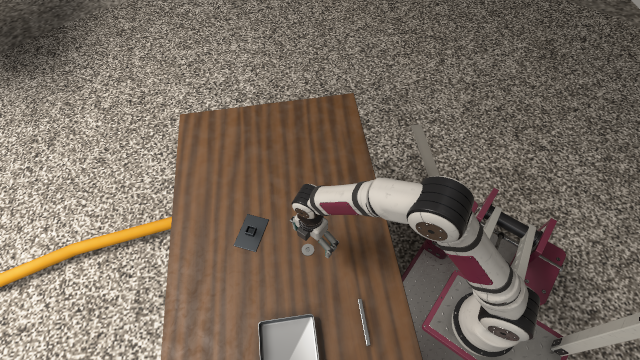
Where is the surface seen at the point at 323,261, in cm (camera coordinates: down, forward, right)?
(25.7, 117.6, 1.1)

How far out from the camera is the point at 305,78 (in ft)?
9.224

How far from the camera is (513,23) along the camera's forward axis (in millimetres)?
3080

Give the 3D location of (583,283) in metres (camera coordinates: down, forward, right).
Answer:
(0.542, 1.953, 1.381)

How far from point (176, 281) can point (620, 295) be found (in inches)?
84.57

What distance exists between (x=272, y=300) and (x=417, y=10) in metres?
2.941

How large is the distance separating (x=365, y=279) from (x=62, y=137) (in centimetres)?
247.0

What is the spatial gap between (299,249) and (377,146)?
1.408 metres

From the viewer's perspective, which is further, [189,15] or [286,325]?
[189,15]

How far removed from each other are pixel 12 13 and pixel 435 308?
4.279 meters

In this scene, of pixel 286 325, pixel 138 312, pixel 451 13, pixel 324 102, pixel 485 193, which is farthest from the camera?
pixel 451 13

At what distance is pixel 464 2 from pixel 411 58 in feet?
2.919

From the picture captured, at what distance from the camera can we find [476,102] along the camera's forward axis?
8.648ft

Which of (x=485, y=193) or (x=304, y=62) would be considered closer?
(x=485, y=193)

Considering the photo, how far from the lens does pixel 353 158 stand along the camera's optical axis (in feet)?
4.528

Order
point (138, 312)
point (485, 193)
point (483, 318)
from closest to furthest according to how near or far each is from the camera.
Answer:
point (483, 318)
point (138, 312)
point (485, 193)

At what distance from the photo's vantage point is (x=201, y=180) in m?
1.348

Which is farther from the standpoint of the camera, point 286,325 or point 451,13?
point 451,13

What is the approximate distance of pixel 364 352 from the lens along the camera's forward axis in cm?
103.5

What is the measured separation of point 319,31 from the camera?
121.95 inches

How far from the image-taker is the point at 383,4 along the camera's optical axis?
10.717 ft

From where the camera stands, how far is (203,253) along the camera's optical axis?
1.201 m

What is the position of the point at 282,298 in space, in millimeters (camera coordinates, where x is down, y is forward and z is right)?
(356, 1119, -113)
